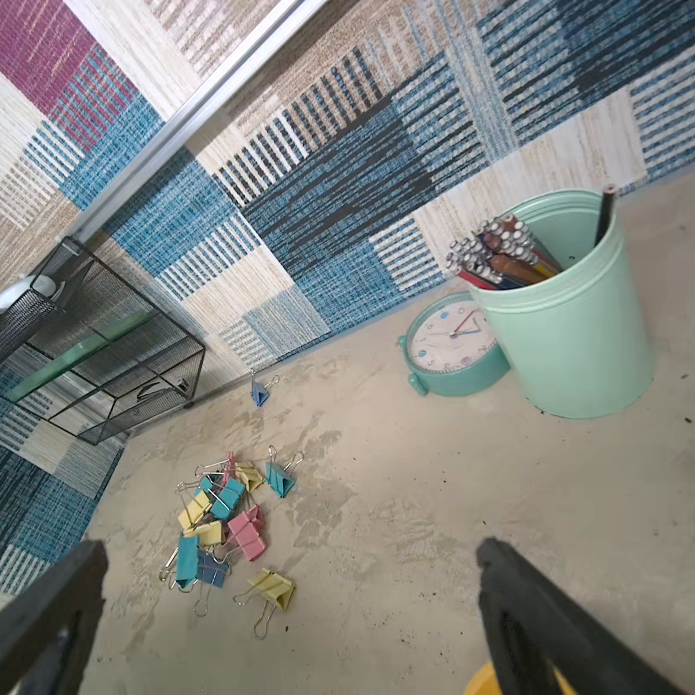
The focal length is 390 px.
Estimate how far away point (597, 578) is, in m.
0.280
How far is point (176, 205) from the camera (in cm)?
61.0
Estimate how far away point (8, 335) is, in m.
0.632
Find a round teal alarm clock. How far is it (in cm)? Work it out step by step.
Position in the image: (449, 343)
Endpoints: (426, 307), (469, 394)
Size in the image = sqrt((469 - 426)^2 + (394 - 307)^2) = 97 px
Physical size ≈ 12.4 cm
Depth = focal length * physical size / size in the image = 390 * 12.4 / 97 = 49.9 cm
